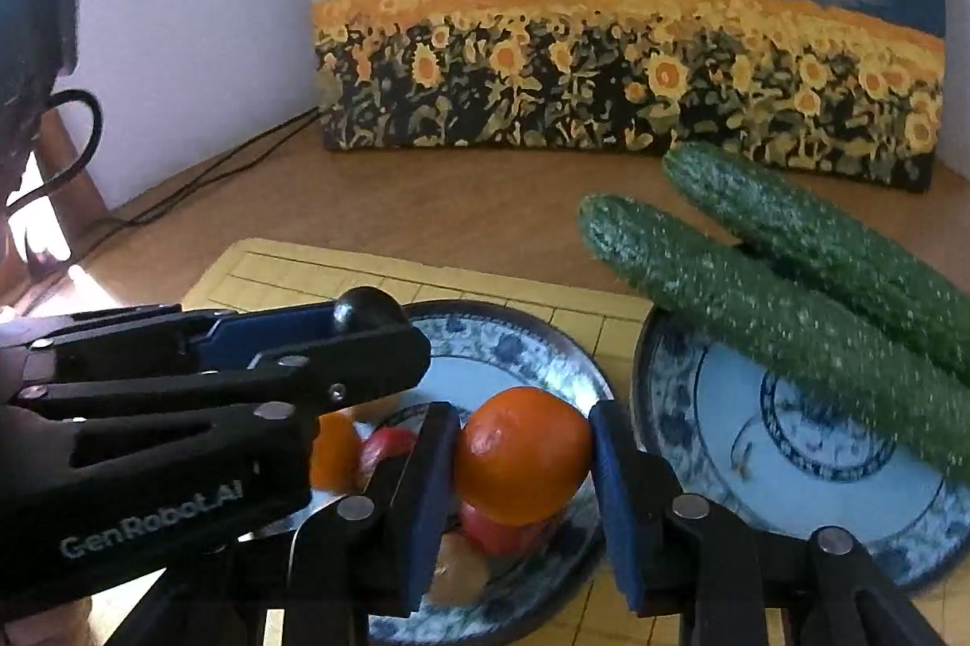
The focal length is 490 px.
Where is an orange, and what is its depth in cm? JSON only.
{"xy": [523, 456], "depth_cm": 10.1}
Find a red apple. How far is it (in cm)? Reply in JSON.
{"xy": [496, 539], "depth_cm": 12.6}
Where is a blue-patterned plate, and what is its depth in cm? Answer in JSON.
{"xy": [739, 435], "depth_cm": 16.4}
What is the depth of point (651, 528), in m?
0.074
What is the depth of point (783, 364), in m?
0.148
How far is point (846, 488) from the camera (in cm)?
14.1
